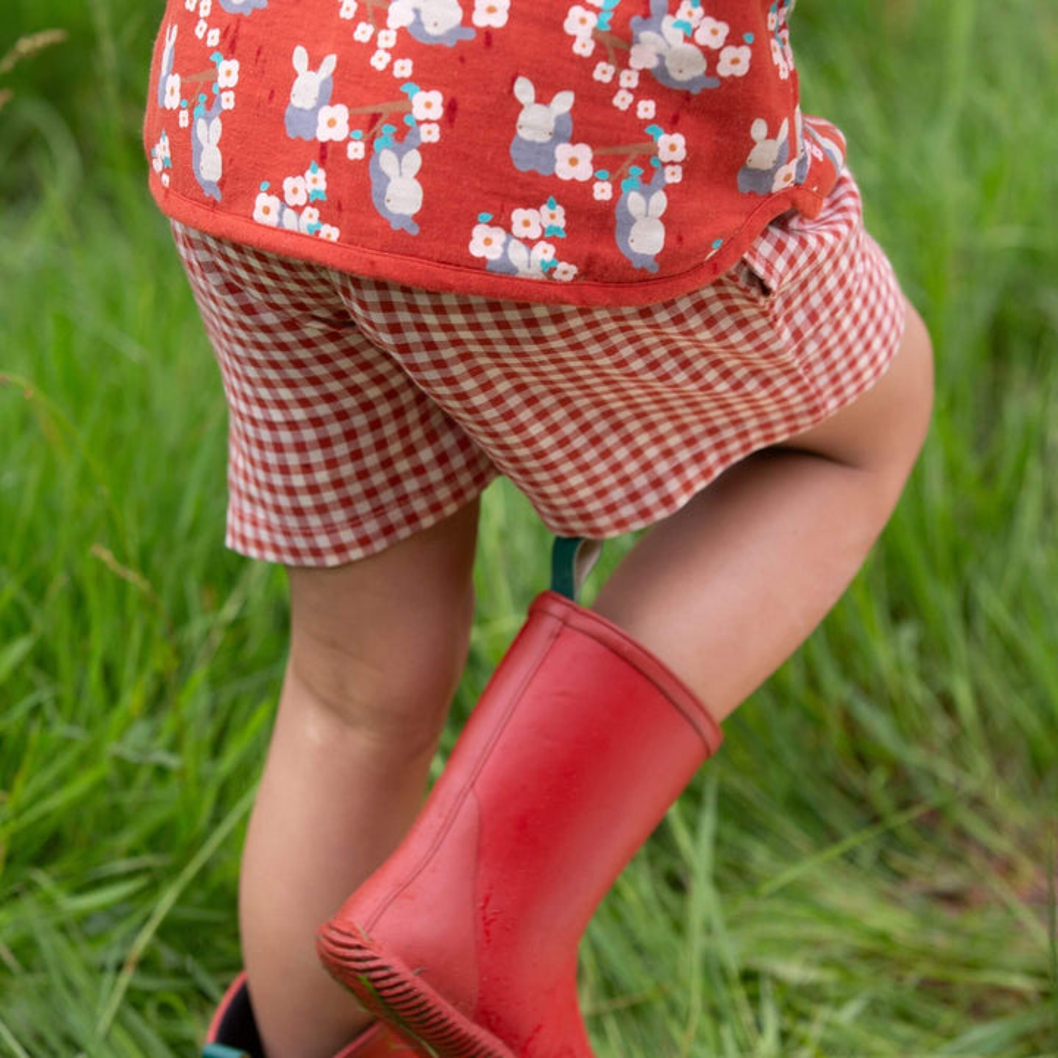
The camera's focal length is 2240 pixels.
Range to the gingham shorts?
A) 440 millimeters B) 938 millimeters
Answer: B
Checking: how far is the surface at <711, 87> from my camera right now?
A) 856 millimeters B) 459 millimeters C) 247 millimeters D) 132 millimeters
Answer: A
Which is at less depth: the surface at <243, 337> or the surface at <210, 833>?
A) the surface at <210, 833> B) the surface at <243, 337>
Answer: B
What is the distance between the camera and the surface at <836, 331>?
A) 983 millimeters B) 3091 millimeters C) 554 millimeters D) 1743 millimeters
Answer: A
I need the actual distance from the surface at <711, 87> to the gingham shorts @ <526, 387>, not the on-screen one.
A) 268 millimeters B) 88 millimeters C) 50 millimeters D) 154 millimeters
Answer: D
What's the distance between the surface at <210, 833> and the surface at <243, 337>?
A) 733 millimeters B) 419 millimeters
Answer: B
